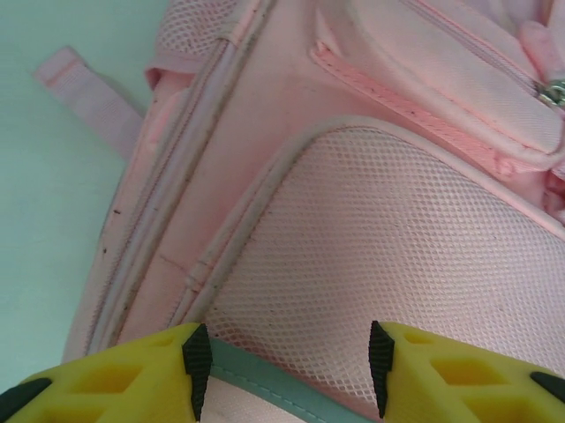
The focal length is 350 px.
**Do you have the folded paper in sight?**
no

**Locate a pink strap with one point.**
column 89, row 98

